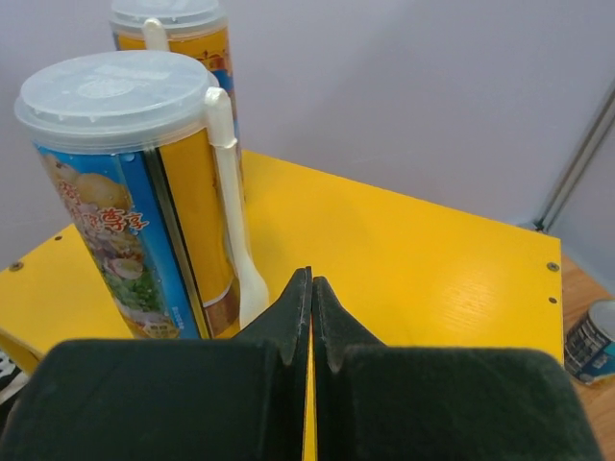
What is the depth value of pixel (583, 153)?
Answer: 74 centimeters.
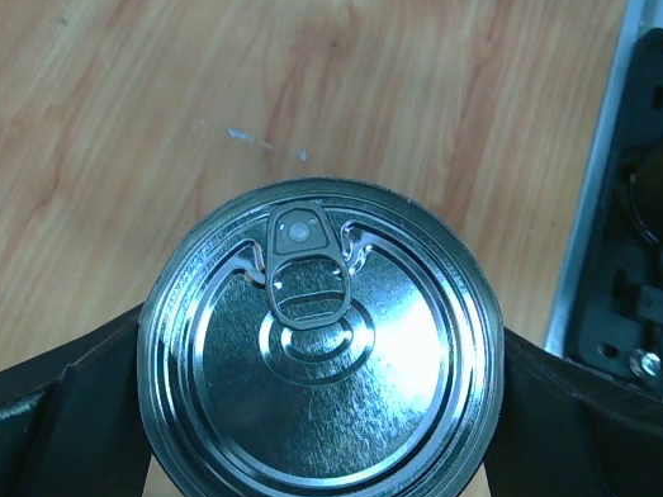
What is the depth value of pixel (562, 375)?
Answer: 9 centimeters.
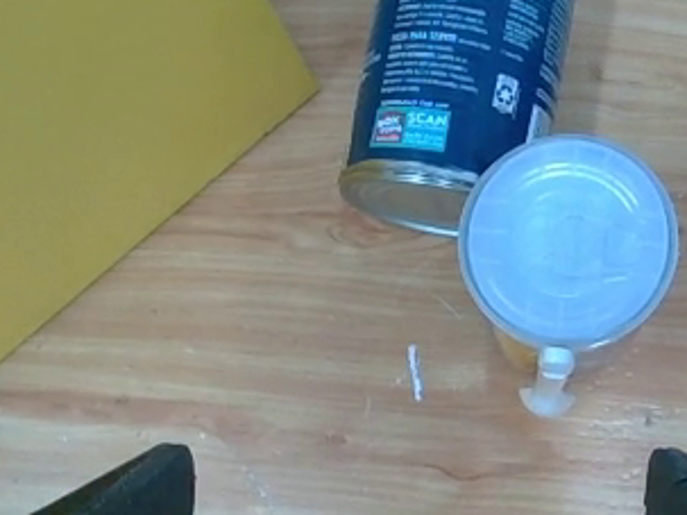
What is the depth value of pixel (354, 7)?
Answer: 45 centimeters.
